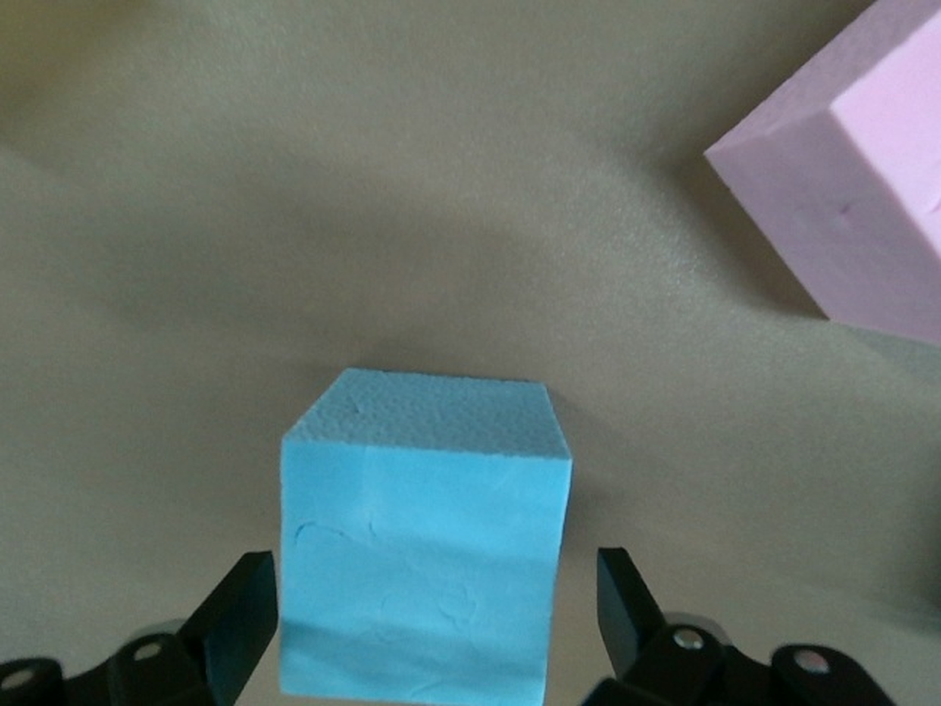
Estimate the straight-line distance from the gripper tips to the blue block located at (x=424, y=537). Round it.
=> 6 centimetres.
